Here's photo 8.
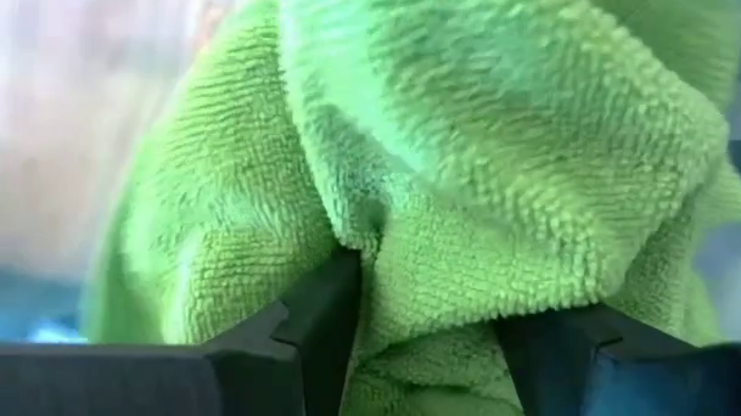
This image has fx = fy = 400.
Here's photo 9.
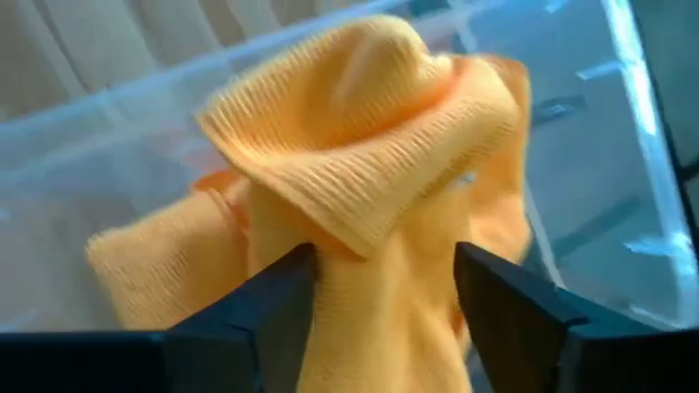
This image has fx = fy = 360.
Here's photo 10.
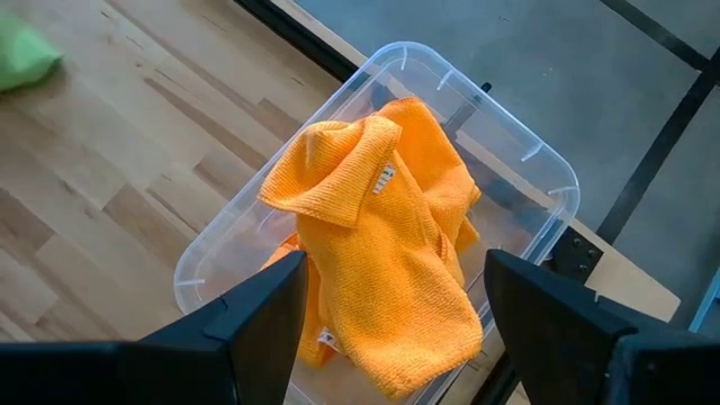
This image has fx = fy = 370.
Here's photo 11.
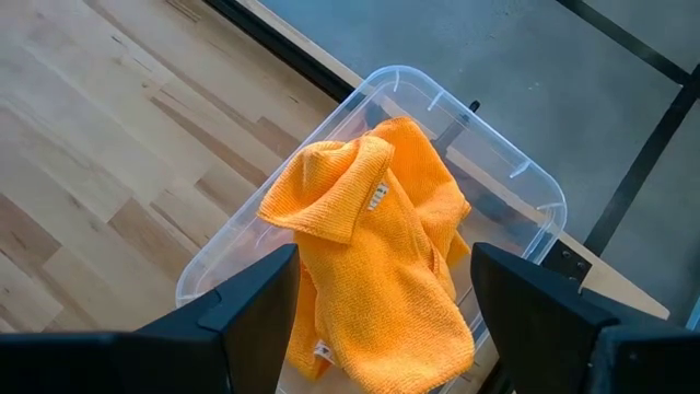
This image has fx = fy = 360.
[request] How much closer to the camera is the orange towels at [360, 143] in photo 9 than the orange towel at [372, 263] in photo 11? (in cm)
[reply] 14.8 cm.
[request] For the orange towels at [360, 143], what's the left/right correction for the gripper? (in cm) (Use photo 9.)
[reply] 0.9 cm to the left.
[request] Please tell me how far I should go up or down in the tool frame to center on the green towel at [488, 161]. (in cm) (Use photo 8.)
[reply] 3.7 cm up.
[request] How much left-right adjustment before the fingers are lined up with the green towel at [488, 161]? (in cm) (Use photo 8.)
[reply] 0.8 cm to the right.
